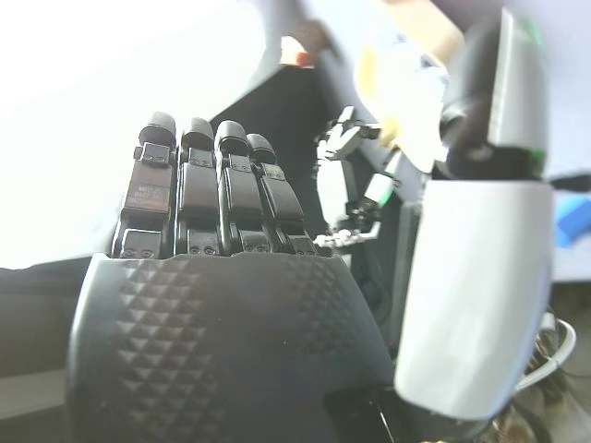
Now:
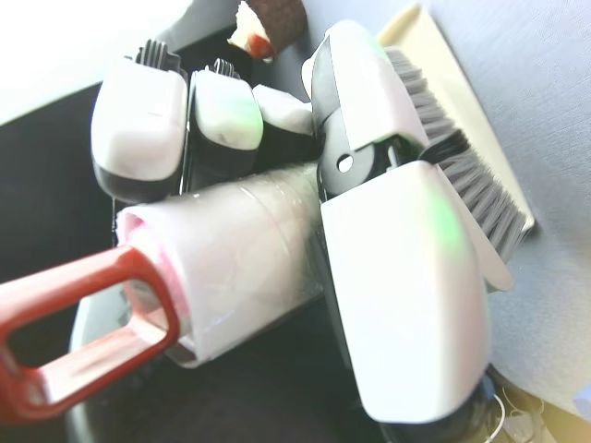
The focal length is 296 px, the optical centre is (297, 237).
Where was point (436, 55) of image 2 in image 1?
[385, 19]
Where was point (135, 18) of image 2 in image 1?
[235, 71]
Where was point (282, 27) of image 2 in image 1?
[316, 44]
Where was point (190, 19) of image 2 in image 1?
[267, 63]
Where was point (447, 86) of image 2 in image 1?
[397, 33]
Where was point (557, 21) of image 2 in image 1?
out of view
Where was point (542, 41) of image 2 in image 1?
out of view
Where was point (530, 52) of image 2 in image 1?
out of view
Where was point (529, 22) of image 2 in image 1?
out of view
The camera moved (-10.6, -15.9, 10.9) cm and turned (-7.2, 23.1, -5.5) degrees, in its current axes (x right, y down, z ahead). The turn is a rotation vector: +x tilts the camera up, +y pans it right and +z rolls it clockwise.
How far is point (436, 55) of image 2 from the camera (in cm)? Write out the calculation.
In image 1: (385, 19)
Lens distortion: too large to triangulate
Depth ~ 21.0 cm
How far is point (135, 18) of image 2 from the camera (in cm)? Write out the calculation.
In image 1: (235, 71)
Lens distortion: too large to triangulate
Depth ~ 36.8 cm
